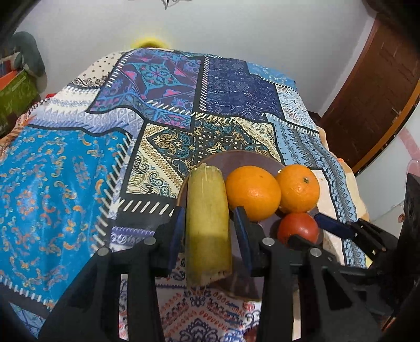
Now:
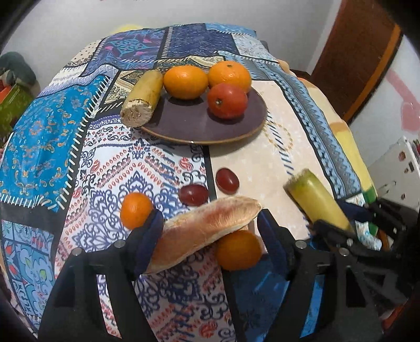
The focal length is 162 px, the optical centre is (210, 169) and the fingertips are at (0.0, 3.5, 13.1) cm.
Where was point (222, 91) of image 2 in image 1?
[298, 228]
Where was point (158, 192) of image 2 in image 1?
[223, 335]
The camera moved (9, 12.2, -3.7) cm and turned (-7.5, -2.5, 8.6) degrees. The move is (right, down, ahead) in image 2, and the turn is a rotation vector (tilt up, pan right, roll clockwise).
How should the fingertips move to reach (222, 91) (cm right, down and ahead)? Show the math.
Same point in image 1: (298, 228)
Lens distortion: too large to triangulate
Depth ≈ 17.3 cm
Right of the camera ≈ 1.5 cm
Down from the camera ≈ -9.1 cm
From the fingertips = (right, down, depth) − fingertips = (1.5, -9.1, 17.3) − (0.0, 3.5, 13.1) = (1.5, -12.6, 4.2) cm
Between the fingers? no
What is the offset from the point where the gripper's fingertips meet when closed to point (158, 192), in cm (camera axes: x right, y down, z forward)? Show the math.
Same point in image 1: (223, 335)
Lens distortion: too large to triangulate
Depth ≈ 15.0 cm
Right of the camera ≈ -5.0 cm
Down from the camera ≈ 2.2 cm
From the fingertips = (right, down, depth) − fingertips = (-5.0, 2.2, 15.0) − (0.0, 3.5, 13.1) = (-5.0, -1.3, 1.9) cm
Between the fingers? no
